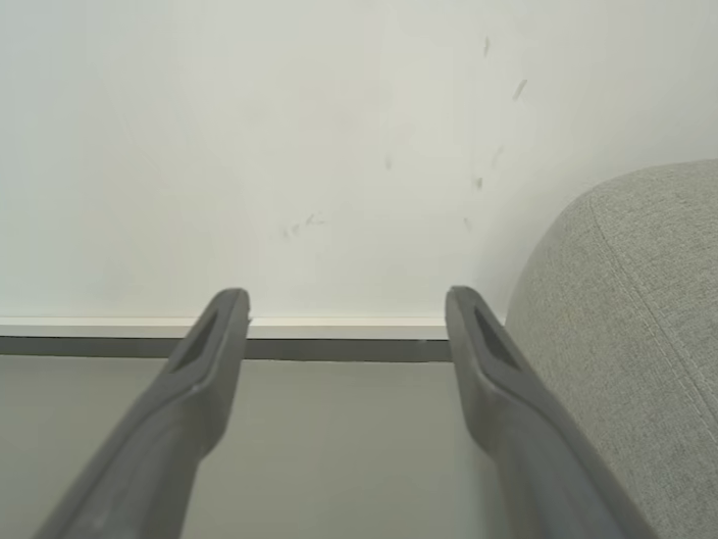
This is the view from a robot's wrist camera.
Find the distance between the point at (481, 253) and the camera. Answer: around 54.2 centimeters
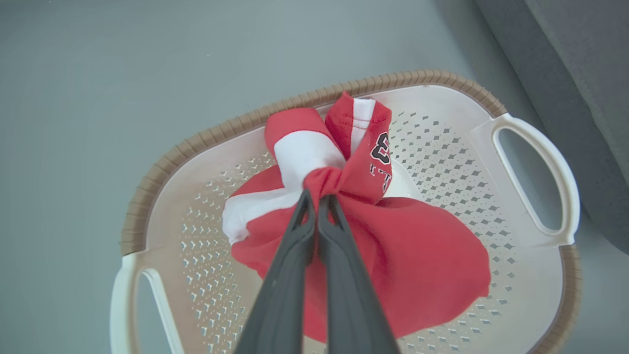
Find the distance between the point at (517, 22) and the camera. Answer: around 32.5 centimeters
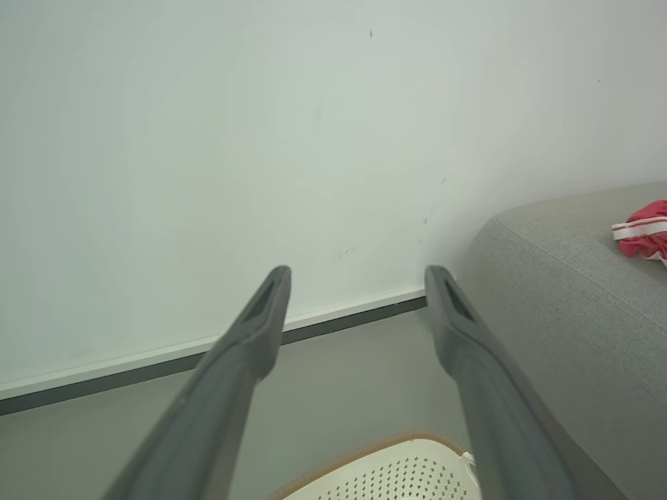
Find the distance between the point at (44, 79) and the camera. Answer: around 41.7 centimeters
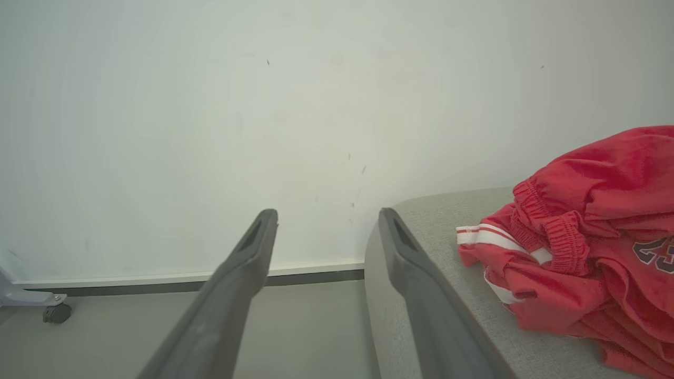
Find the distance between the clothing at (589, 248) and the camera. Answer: around 18.0 centimeters
